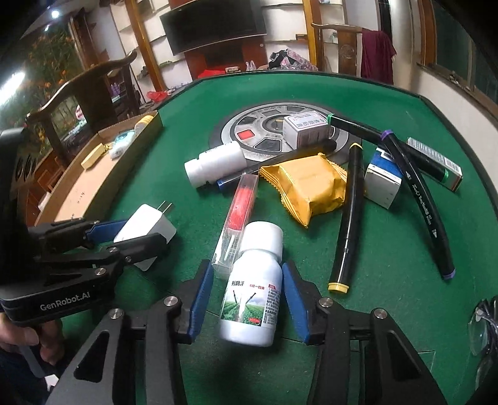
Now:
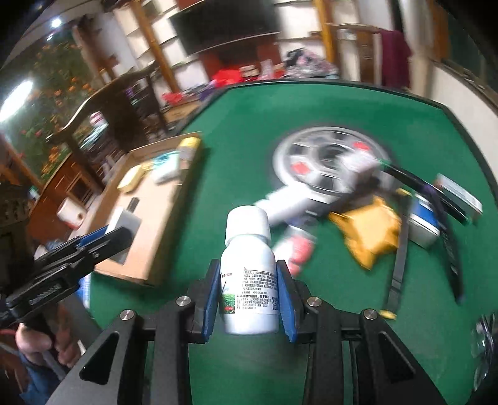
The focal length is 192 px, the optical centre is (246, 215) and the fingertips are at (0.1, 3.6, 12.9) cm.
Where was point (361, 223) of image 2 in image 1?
[296, 174]
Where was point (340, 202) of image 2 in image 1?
[277, 158]
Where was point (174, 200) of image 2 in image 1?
[116, 165]
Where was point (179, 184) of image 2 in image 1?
[125, 152]
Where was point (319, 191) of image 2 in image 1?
[258, 152]
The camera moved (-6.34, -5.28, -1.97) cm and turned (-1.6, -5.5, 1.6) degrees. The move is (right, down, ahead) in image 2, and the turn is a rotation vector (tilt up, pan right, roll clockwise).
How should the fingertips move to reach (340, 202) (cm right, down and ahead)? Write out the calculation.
In image 1: (277, 158)
Lens distortion: small
Without the rotation = (277, 158) rotated by (1.6, 5.5, -1.6) degrees = (295, 150)
Disparity in y = 150 - 202 = -52 px
Pixels from centre = 150 - 215 = -65 px
Depth = (focal length * move down - pixels from centre * move ahead) / disparity = (192 * (-5.28) - (-65) * (-1.97)) / (-52) = (-1013.76 - 128.05) / (-52) = -1141.81 / (-52) = 22.0 cm
Right of the camera ~ 11.9 cm
Down from the camera ~ -1.6 cm
Offset = (right, down, depth) - fingertips = (11.9, -1.6, 22.0) - (0.1, 3.6, 12.9) = (11.8, -5.2, 9.1) cm
Would closing now pinch that exact spot? no
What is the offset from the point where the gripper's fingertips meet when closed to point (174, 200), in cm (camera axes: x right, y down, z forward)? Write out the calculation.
In image 1: (116, 165)
Lens distortion: too large to triangulate
Depth by eye ~ 27.3 cm
Right of the camera ~ -10.7 cm
Down from the camera ~ -2.1 cm
Offset = (right, down, depth) - fingertips = (-10.7, -2.1, 27.3) - (0.1, 3.6, 12.9) = (-10.8, -5.7, 14.4) cm
Would closing now pinch that exact spot? no
